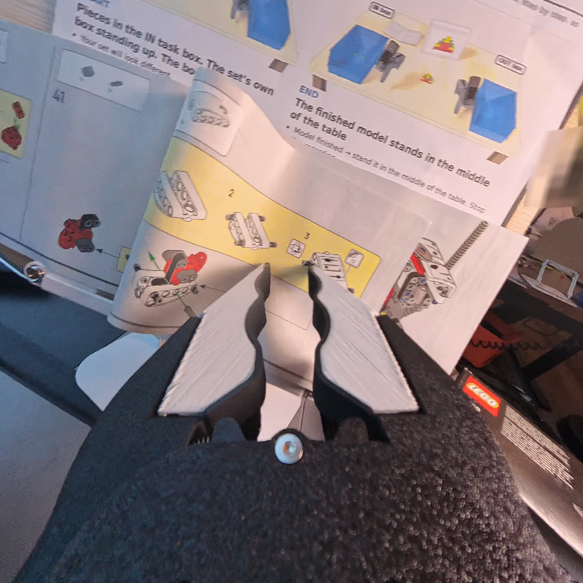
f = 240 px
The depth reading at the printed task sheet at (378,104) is 5.4 inches.
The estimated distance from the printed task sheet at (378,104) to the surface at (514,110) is 2.9 inches.
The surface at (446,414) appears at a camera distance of 2.4 inches.
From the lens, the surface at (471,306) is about 5.8 inches away.
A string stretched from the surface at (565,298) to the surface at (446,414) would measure 67.0 inches.
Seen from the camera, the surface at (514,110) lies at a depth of 5.3 inches.
